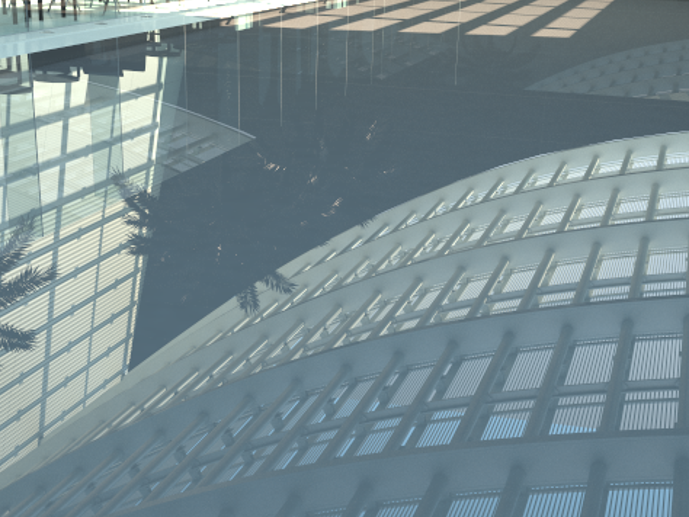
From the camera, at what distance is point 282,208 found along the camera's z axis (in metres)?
8.02

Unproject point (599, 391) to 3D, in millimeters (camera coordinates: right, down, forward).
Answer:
(1002, 517, 4955)

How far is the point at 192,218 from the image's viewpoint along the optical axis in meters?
7.66

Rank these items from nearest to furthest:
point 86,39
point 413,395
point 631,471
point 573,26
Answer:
point 631,471, point 413,395, point 86,39, point 573,26

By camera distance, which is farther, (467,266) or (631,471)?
(467,266)

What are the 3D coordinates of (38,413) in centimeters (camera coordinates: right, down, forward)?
(-109, 55, 454)

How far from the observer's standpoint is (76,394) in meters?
4.74

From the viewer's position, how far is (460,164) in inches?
382

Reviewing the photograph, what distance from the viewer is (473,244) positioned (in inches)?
286

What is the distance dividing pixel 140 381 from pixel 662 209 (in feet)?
15.0

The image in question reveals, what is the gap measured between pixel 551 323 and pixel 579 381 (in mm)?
791

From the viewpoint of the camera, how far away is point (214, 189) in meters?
8.50

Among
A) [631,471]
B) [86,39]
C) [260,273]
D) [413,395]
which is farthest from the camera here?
[86,39]

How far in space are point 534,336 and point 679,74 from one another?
11.5m

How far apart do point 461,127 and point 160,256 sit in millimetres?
5264

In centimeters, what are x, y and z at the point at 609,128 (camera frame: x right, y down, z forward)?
(238, -114, 1177)

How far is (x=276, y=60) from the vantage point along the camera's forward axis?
53.1 feet

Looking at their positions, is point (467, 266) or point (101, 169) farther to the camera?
point (101, 169)

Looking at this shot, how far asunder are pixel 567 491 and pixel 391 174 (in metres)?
5.38

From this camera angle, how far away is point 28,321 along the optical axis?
5.59 meters

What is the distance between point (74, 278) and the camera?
631 centimetres

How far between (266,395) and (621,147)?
6666mm

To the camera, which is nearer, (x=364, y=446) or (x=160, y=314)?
(x=364, y=446)
